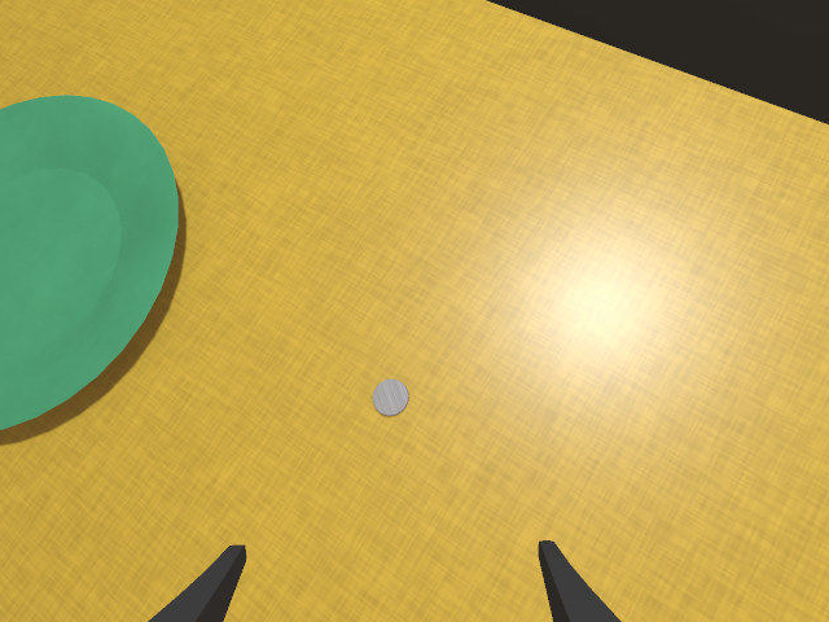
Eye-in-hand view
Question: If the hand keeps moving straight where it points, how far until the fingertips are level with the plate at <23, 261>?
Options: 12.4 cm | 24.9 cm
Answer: 24.9 cm

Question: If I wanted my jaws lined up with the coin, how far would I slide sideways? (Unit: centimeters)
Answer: left by 1.2 cm

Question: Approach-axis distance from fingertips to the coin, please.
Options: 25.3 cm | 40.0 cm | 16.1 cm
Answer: 16.1 cm

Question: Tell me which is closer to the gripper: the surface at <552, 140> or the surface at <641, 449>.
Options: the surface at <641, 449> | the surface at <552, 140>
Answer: the surface at <641, 449>

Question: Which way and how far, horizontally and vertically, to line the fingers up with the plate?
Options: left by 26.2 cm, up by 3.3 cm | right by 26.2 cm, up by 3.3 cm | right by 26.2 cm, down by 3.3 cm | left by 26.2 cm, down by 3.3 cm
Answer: left by 26.2 cm, up by 3.3 cm

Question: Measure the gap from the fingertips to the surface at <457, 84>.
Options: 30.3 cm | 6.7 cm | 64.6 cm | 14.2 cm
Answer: 30.3 cm

